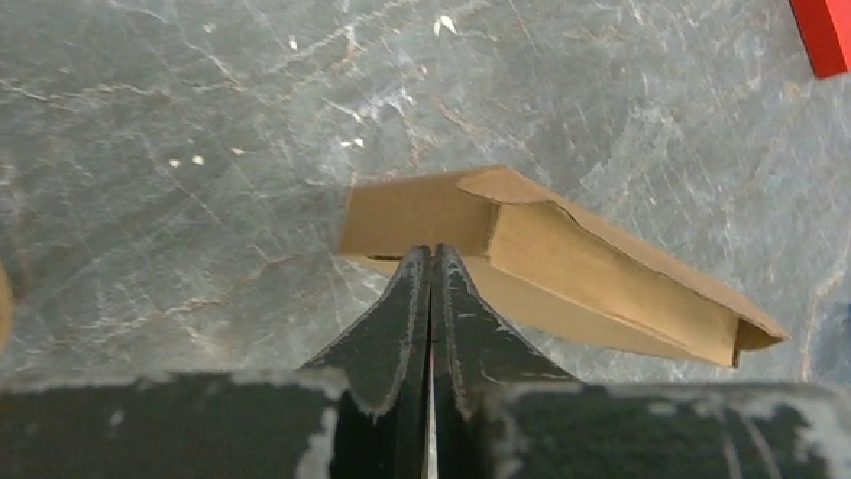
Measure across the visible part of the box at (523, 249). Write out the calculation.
True size ≈ 16.2 cm
Opposite edges: (359, 187), (770, 344)
Apparent size = sqrt((770 - 359)^2 + (344 - 187)^2) = 440 px
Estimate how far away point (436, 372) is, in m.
0.080
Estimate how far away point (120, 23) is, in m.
0.192
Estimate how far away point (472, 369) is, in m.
0.078
